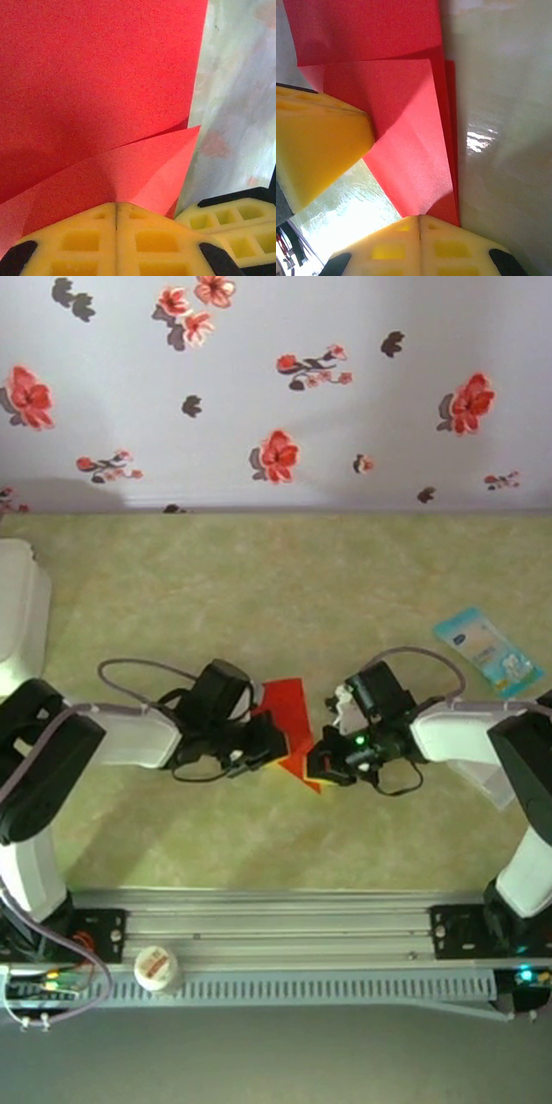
What horizontal-and-vertical displacement aligns the gripper with the red sheet at <55, 73>, in cm? Tell me briefly. Answer: Correction is 1.5 cm left and 5.2 cm up.
